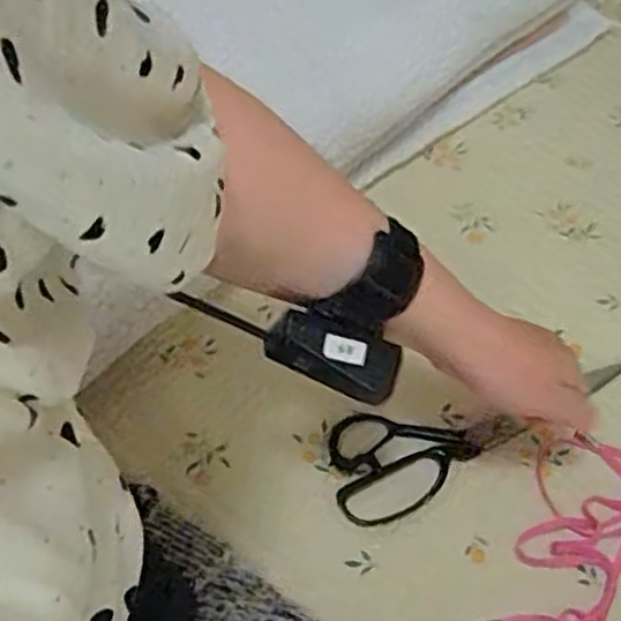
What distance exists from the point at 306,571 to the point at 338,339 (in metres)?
0.17

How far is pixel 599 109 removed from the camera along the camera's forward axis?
0.73 m

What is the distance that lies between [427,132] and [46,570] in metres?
0.57

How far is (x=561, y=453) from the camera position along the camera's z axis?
0.53 metres

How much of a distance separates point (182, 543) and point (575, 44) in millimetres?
600

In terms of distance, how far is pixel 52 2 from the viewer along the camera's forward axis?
0.684 feet

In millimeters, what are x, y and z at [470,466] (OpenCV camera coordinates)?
(110, 108, 528)

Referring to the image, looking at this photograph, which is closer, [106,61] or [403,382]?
[106,61]

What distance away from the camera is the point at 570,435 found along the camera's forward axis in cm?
53.4

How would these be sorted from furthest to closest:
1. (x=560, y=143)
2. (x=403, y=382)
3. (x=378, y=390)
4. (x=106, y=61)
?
(x=560, y=143) → (x=403, y=382) → (x=378, y=390) → (x=106, y=61)

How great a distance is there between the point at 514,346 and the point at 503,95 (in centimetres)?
35.2

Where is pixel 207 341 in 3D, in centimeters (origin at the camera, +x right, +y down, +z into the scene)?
(-7.1, 2.3, 57.2)

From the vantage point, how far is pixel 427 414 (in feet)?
1.83

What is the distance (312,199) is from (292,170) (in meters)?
0.02

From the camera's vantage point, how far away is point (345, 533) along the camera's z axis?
19.93 inches

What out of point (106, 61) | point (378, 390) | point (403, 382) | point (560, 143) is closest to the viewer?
point (106, 61)

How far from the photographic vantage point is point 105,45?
0.789ft

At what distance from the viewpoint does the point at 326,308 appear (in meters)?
0.42

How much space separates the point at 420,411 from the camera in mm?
558

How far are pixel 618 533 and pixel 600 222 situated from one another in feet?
0.92

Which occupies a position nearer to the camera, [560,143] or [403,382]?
[403,382]

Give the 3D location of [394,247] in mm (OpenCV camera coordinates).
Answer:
(46, -33, 423)
